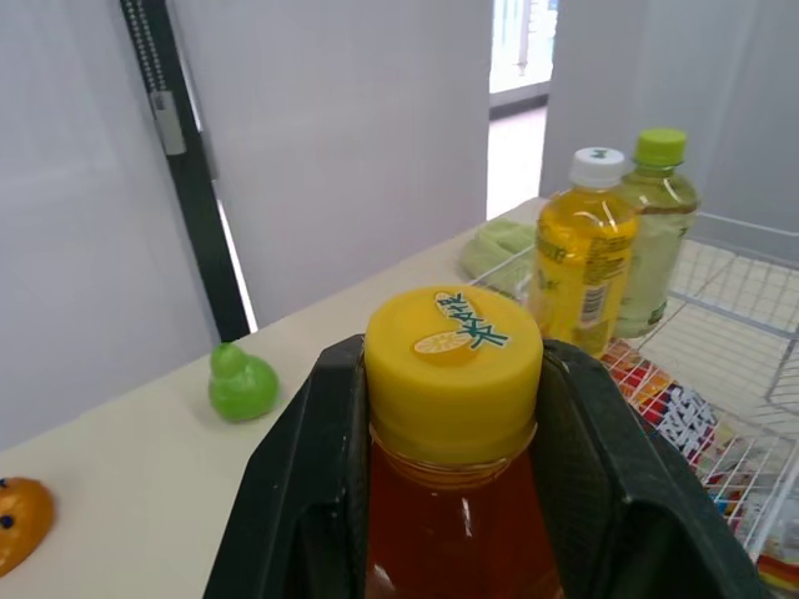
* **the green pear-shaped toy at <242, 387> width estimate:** 7.1 cm
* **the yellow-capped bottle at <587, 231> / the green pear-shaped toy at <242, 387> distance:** 38.2 cm
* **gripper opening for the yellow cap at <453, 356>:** 2.8 cm
